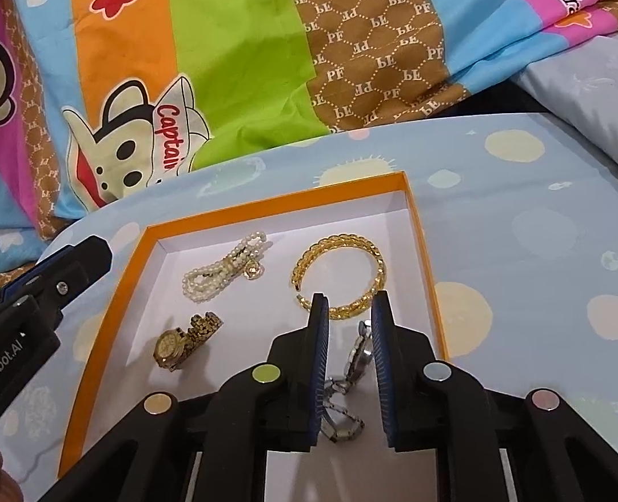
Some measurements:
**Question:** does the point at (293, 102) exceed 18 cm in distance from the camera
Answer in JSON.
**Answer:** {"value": true}

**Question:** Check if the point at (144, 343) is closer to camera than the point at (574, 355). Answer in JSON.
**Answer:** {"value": false}

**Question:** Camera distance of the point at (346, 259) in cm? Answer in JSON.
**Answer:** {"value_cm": 22.2}

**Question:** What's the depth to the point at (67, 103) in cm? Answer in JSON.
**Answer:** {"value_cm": 34.0}

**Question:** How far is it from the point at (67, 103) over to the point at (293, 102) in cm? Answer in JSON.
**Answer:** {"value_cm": 29.4}

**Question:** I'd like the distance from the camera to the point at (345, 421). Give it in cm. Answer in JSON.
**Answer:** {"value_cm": 14.8}

